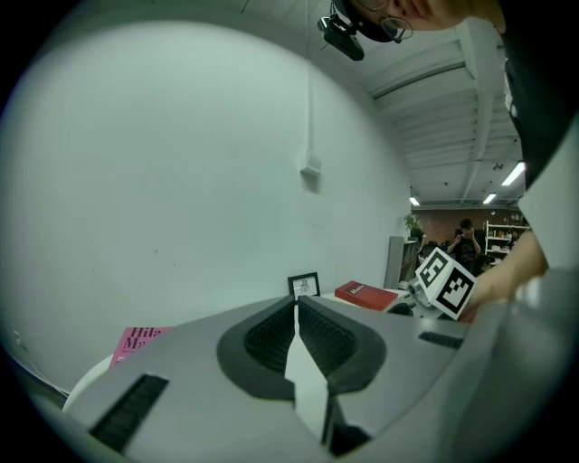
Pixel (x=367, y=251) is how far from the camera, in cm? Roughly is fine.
87 centimetres.
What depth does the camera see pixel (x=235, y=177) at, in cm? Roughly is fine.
41 centimetres.
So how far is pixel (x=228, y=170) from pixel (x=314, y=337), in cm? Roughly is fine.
47 centimetres.
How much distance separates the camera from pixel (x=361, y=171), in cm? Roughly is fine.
80 centimetres.
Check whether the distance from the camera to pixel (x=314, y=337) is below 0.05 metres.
No.
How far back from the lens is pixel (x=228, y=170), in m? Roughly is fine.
0.40 metres.
